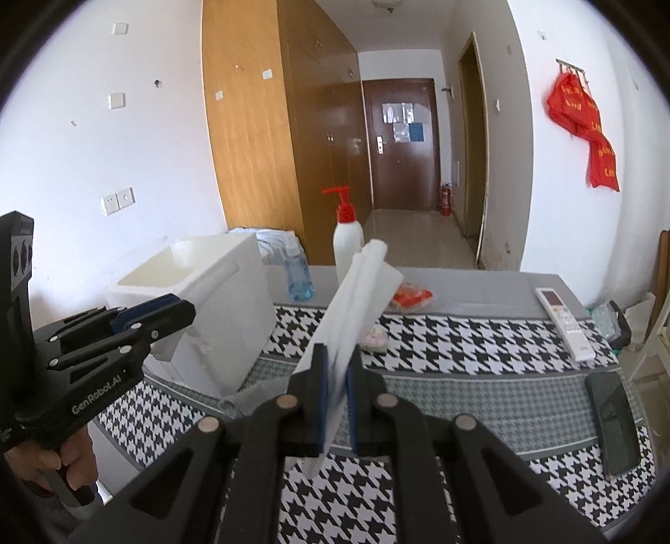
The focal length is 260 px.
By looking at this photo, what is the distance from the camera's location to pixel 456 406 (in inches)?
9.54

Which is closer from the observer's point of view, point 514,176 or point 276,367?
point 276,367

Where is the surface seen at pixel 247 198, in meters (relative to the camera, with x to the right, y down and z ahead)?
(-0.557, -0.547, 1.501)

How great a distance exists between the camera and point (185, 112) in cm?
107.5

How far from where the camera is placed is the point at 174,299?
165 millimetres

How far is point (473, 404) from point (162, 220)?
1474 millimetres

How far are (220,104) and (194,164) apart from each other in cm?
42.3

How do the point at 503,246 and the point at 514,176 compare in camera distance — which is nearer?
the point at 514,176

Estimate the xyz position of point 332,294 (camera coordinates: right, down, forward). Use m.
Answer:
(-0.006, 0.019, 0.473)

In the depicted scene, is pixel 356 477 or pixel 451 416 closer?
pixel 356 477

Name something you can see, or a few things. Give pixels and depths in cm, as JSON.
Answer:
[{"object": "folded sheet", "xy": [356, 310], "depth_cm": 11.6}]

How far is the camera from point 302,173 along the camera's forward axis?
142.1 cm

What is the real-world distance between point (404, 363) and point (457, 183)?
3.190m

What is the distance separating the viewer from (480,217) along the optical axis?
236.3 cm

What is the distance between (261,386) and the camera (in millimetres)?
274

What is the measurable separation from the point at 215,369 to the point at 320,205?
5.366 feet

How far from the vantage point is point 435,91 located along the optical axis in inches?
102.79

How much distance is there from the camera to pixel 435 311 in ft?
1.290
